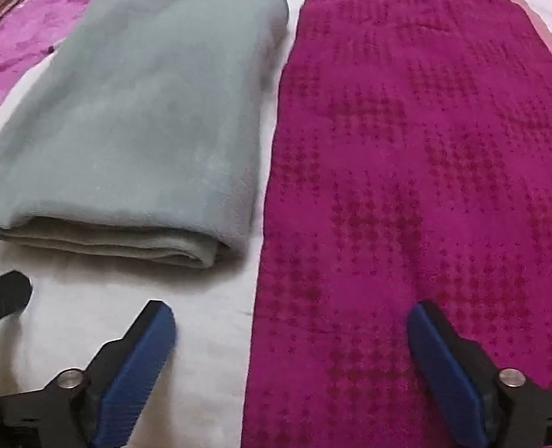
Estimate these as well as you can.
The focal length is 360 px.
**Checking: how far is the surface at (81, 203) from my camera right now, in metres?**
The camera sees the surface at (81, 203) at a depth of 0.126 m.

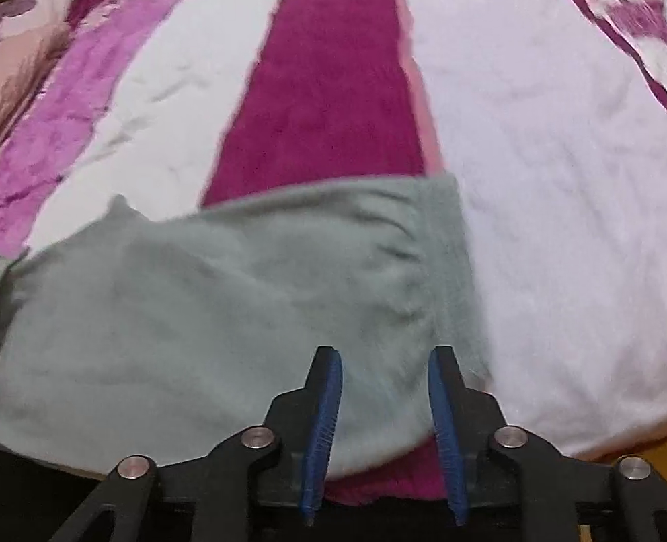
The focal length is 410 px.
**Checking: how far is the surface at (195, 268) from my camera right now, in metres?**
The camera sees the surface at (195, 268) at a depth of 0.274 m.

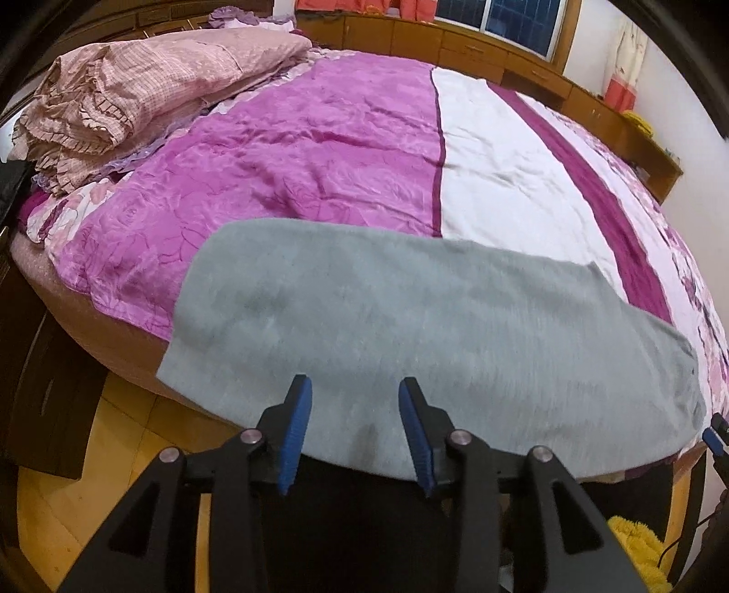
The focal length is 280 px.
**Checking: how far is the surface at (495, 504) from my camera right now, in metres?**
The camera sees the surface at (495, 504) at a depth of 0.047 m.

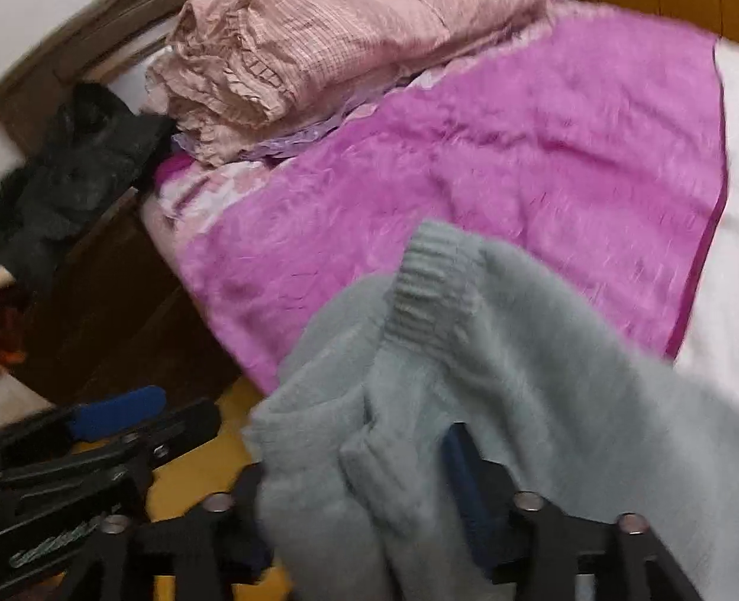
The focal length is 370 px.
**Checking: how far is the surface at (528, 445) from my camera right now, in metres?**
The camera sees the surface at (528, 445) at a depth of 0.111 m.

